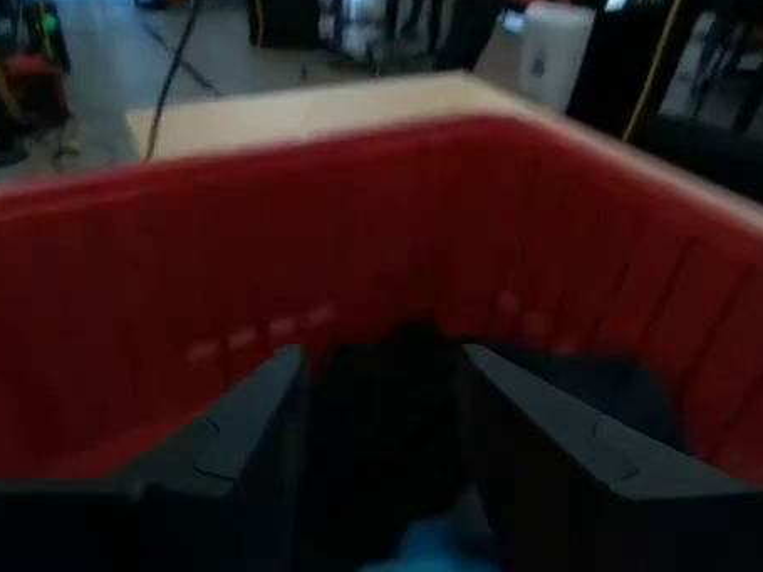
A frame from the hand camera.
The approach-axis offset between the TCP and the red crate seen at [126, 304] is 207 millimetres.
Taken left-right from the claw, the red crate seen at [126, 304] is located 135 millimetres to the left.
